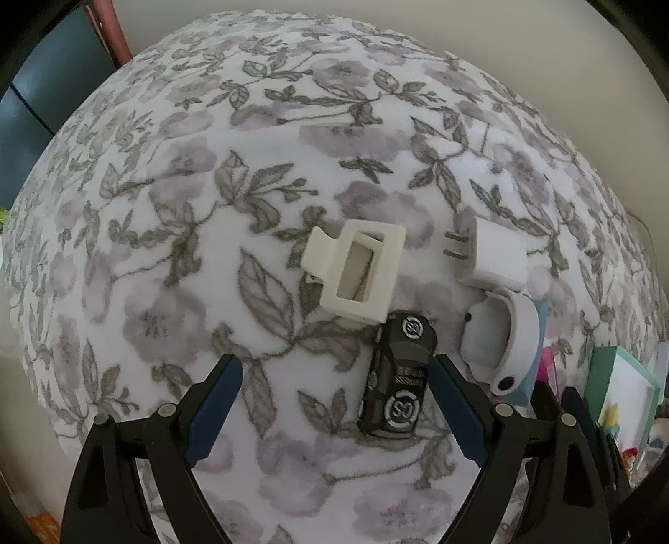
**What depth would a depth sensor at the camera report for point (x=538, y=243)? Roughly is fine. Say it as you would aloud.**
sixteen centimetres

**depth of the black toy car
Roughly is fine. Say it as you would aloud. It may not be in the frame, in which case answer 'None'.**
eleven centimetres

